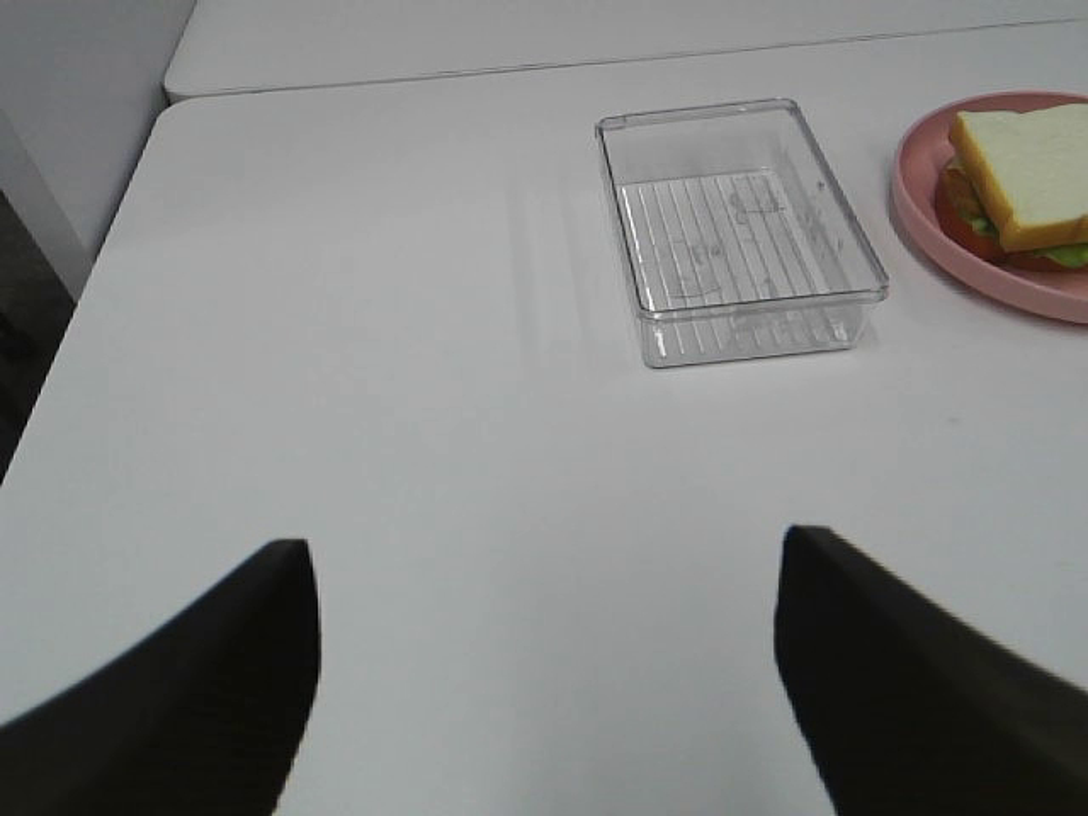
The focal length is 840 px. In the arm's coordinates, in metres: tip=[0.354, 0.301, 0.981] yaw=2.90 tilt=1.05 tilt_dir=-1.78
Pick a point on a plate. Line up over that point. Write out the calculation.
Plate: at (1041, 293)
Going straight down, the gripper lands: below the picture
Error right in the picture ≈ 0.269 m
Error up in the picture ≈ 0.274 m
Picture right, in the arm's axes = (cos(yaw), sin(yaw)) = (cos(2.90), sin(2.90)) = (-0.971, 0.239)
Picture up, in the arm's axes = (-sin(yaw), cos(yaw)) = (-0.239, -0.971)
Move = error right * picture right + error up * picture up = 0.269 * (-0.971, 0.239) + 0.274 * (-0.239, -0.971) = (-0.327, -0.202) m
New position = tip + move = (0.354, 0.301) + (-0.327, -0.202) = (0.027, 0.099) m
Distance to move = sqrt((-0.327)^2 + (-0.202)^2) = 0.384 m
Lined up already (within 0.02 m)? 0.384 >= 0.02, so no
